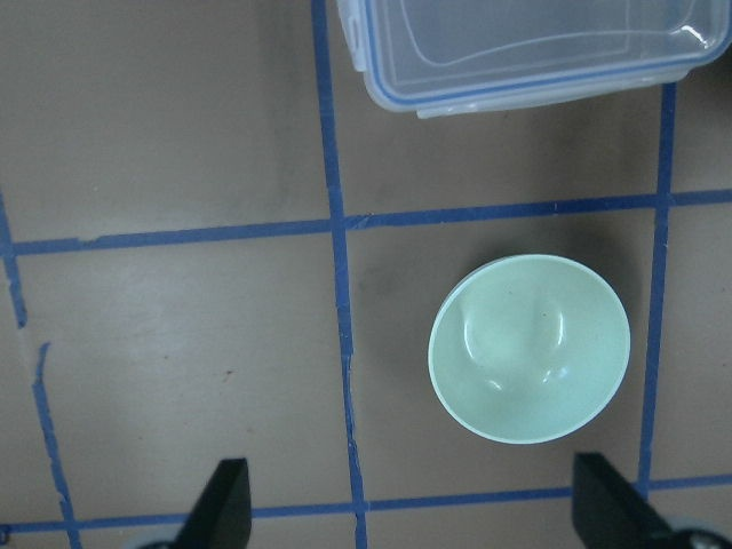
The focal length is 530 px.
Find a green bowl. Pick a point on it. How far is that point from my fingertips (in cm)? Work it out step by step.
Where the fingertips would meet: at (407, 466), depth ≈ 16.0 cm
Green bowl: at (528, 350), depth ≈ 40.5 cm
Forward = object depth − fingertip depth = 40.5 − 16.0 = 24.5 cm
Right of the fingertips ≈ 11.0 cm
Down from the fingertips ≈ 0.0 cm
Total distance = √(forward² + right² + down²) = √(24.5² + 11.0² + 0.0²) = 26.9 cm
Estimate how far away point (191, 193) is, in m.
0.380
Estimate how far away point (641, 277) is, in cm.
39.8
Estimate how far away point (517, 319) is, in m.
0.400
